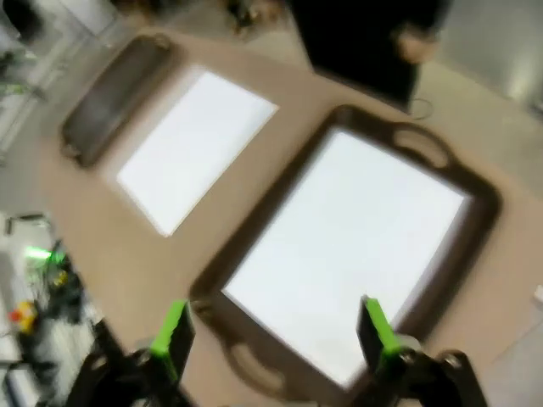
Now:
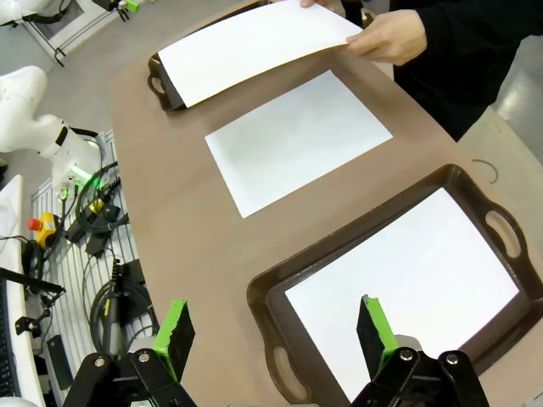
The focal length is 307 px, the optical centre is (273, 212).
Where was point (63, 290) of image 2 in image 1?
[59, 365]
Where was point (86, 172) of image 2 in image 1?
[42, 252]
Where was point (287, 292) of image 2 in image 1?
[227, 289]
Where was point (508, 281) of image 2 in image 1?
[446, 192]
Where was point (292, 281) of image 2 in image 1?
[228, 276]
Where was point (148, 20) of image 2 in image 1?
[63, 92]
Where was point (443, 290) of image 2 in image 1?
[376, 228]
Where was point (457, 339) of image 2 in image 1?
[412, 271]
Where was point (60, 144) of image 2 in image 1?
[10, 235]
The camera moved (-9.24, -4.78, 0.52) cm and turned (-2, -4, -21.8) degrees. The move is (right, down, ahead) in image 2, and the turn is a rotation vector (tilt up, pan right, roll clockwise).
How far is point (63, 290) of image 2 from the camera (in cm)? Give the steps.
In image 1: (59, 365)
Lens distortion: too large to triangulate
Depth by eye ≈ 63.1 cm
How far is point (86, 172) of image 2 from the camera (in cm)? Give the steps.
In image 1: (42, 252)
Lens distortion: too large to triangulate
Depth by eye ≈ 78.3 cm
